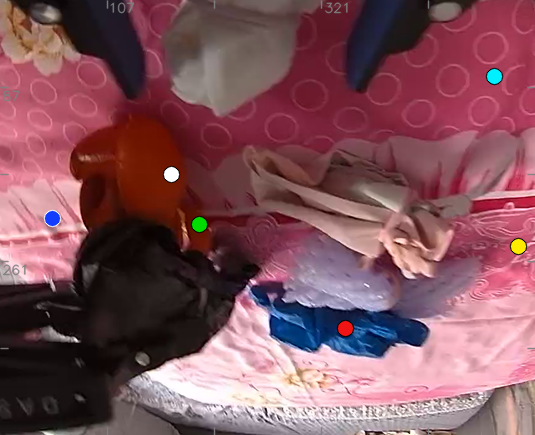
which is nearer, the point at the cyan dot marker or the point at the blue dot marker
the point at the cyan dot marker
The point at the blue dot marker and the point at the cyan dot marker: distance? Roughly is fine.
27 centimeters
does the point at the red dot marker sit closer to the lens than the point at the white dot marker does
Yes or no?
no
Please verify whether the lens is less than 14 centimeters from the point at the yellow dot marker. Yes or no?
no
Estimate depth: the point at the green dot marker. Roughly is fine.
20 centimeters
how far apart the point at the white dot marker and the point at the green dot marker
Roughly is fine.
5 centimeters
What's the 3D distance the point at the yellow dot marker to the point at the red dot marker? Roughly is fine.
13 centimeters
